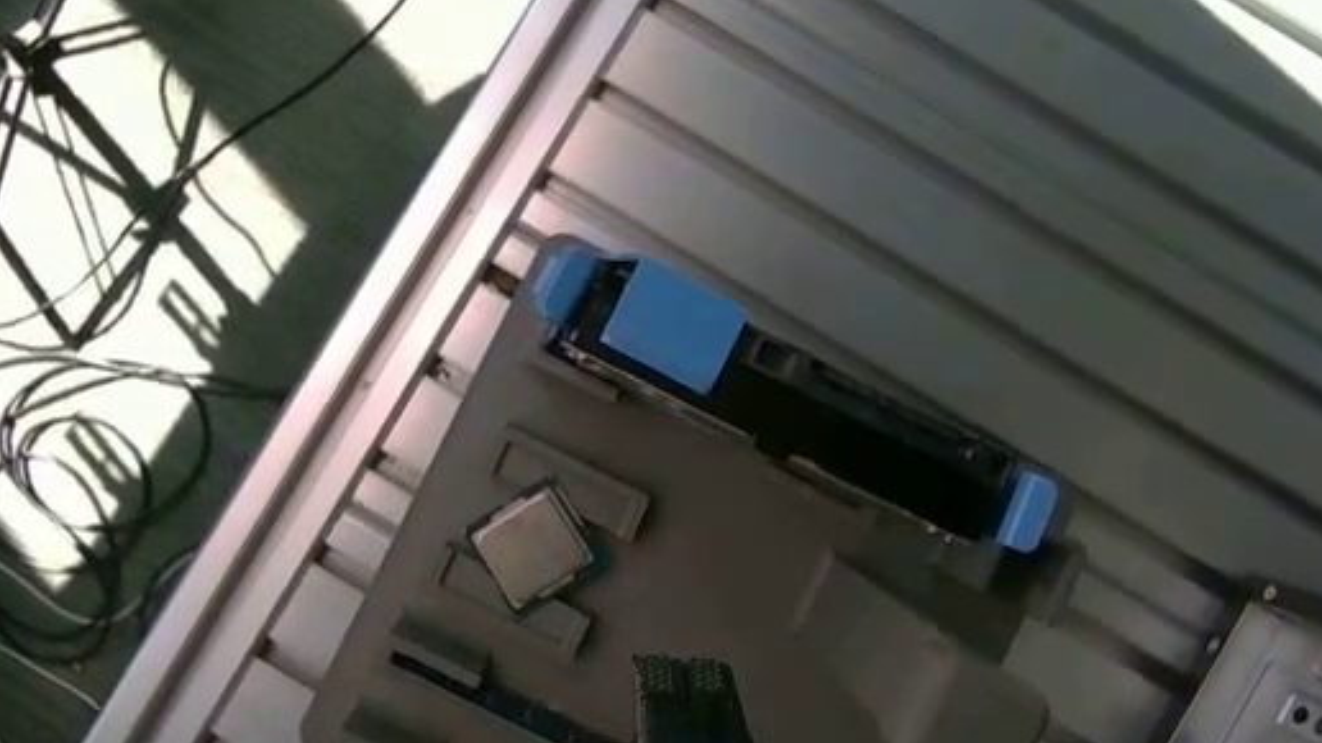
1. The small square chip located at <534, 544>: how wide? Round it.
I'd put it at 4 cm.
2. Which has the larger distance to the camera, the tripod located at <26, 49> or the small square chip located at <534, 544>?
It would be the tripod.
